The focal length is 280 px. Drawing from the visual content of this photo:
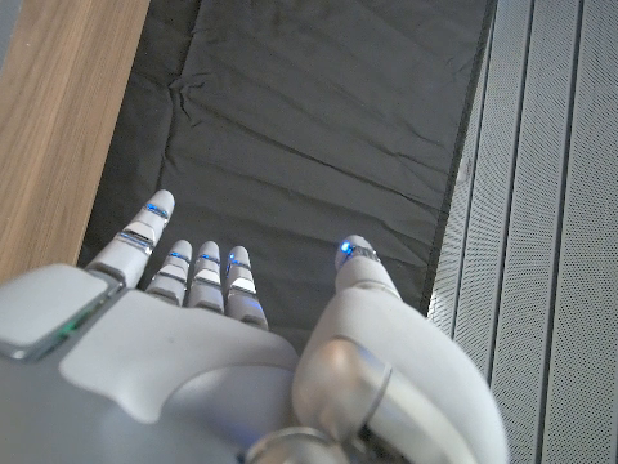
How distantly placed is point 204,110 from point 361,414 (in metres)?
0.598

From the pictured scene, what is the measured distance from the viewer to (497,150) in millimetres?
1545

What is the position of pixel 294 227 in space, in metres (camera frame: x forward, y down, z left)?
(0.654, -0.009, 0.039)

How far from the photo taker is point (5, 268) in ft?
0.677

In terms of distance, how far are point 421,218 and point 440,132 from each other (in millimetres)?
232

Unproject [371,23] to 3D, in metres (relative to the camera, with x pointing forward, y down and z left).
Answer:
(0.776, -0.489, -0.150)

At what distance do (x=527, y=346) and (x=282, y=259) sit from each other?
1213 mm

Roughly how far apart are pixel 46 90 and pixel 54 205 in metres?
0.112

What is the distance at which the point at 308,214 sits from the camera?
674mm

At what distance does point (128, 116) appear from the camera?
46.2 centimetres

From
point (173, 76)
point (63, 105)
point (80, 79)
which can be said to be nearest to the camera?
point (63, 105)

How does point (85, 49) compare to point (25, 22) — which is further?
point (85, 49)

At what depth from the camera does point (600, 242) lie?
47.22 inches

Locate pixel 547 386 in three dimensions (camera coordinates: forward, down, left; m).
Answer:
(1.234, 0.540, -0.881)

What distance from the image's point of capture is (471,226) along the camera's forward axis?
160.4 cm

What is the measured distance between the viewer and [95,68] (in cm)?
29.7

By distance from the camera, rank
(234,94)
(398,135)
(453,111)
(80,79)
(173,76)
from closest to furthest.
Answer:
(80,79)
(173,76)
(234,94)
(398,135)
(453,111)

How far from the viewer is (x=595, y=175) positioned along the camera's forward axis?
1.248 meters

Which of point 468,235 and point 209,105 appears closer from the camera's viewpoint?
point 209,105

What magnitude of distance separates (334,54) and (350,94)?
3.76 inches

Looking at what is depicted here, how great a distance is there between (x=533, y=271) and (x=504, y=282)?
118 mm

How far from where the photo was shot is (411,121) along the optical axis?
830mm

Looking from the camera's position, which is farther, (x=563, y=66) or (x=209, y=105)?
(x=563, y=66)
